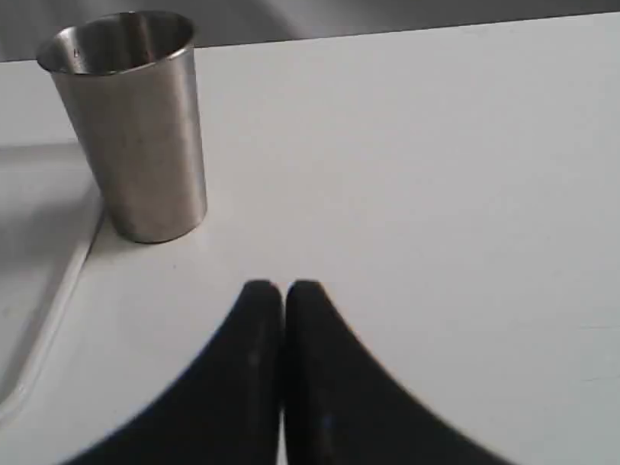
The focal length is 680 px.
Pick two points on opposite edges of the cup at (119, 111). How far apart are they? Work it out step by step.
True span ≈ 13.8 cm
Edges: (113, 15), (129, 239)
Apparent span = √((129 - 113)² + (239 - 15)²) = 225 px
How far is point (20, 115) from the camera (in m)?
0.581
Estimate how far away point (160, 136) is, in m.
0.379
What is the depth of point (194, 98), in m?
0.396
